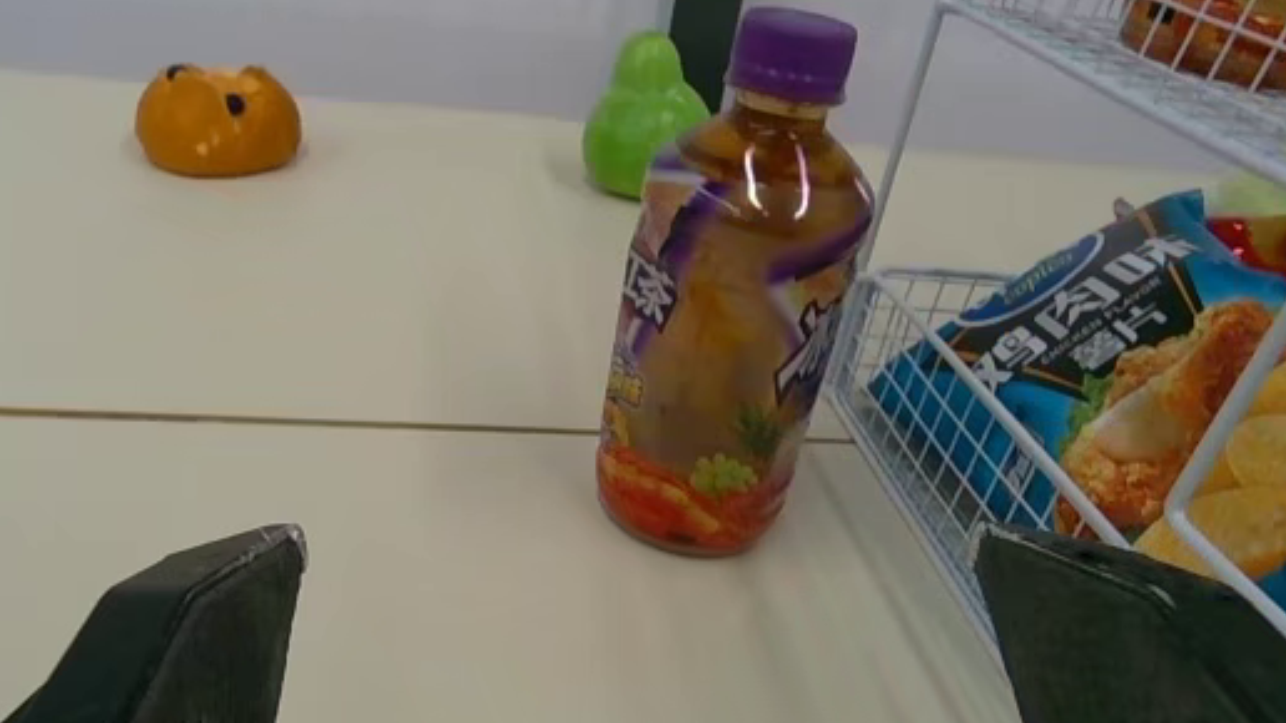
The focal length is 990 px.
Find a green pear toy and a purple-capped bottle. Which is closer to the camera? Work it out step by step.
Green pear toy: pixel (646, 110), depth ≈ 53.6 cm
Purple-capped bottle: pixel (758, 200), depth ≈ 24.5 cm
Depths: 24.5 < 53.6
Closer to the camera: purple-capped bottle
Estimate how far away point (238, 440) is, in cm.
32.8
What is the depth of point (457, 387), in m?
0.370
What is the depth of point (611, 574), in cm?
29.6
